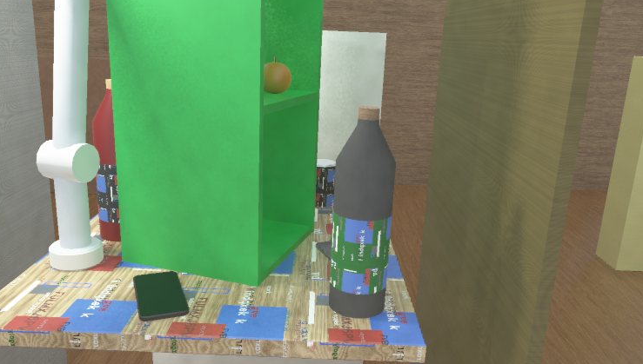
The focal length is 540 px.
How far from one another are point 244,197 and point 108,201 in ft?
1.102

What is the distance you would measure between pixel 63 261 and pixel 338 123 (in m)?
0.832

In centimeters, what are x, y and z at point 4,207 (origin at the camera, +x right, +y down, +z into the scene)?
(-73.6, 5.9, 124.1)

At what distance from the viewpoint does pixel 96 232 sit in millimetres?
1096

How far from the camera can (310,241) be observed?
1096mm

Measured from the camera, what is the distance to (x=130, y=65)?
2.837ft

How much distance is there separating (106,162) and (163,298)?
331mm

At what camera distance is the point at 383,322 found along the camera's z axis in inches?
31.30

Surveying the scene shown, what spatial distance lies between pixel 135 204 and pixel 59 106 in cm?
20.1

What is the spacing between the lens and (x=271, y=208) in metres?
1.163

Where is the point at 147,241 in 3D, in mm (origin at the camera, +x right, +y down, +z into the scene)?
(-305, 105, 939)

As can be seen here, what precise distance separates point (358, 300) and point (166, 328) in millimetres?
278

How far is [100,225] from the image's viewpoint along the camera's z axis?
1.061 meters

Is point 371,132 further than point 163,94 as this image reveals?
No

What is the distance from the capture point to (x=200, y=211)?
2.918 feet

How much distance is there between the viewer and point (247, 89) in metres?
0.811

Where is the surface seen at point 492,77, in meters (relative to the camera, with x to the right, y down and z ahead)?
(0.297, -0.182, 0.938)

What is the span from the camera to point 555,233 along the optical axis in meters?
0.687

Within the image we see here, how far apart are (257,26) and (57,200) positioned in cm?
45.3
